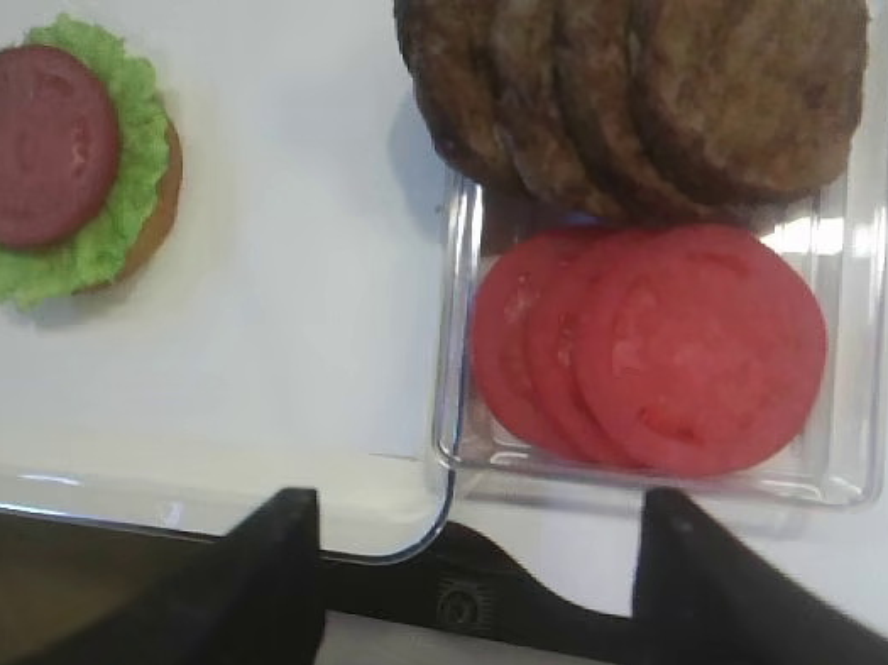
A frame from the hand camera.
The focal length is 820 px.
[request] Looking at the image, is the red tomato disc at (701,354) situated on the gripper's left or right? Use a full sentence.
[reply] Relative to the end effector, the red tomato disc at (701,354) falls on the right.
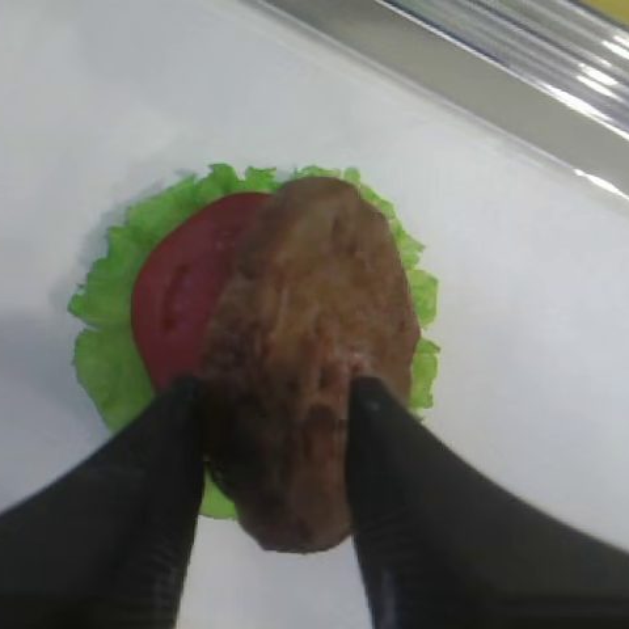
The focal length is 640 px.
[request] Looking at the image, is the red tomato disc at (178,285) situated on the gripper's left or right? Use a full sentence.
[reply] Relative to the end effector, the red tomato disc at (178,285) falls on the left.
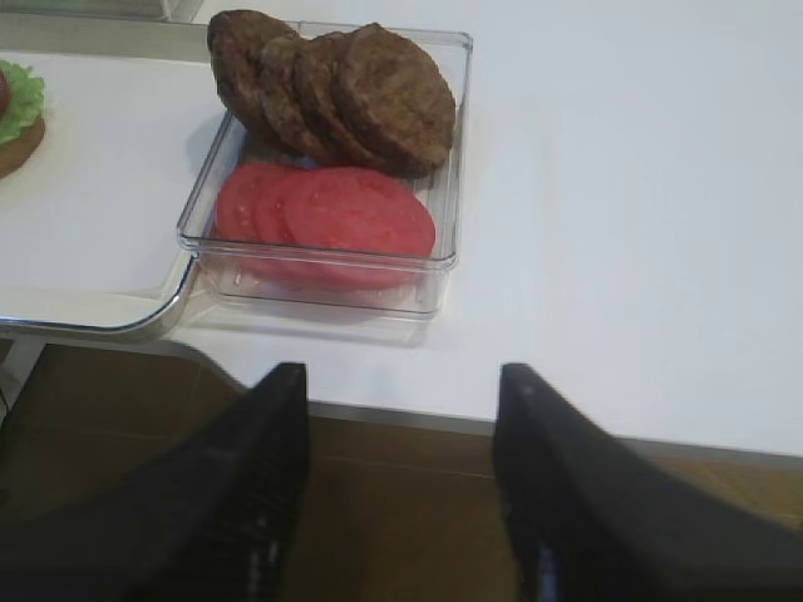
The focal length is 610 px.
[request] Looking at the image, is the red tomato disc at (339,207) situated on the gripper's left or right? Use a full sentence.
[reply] Relative to the end effector, the red tomato disc at (339,207) falls on the left.
